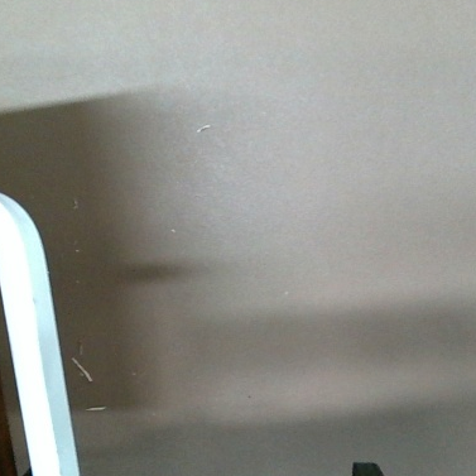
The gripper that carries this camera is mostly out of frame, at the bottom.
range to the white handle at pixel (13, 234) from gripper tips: 99mm
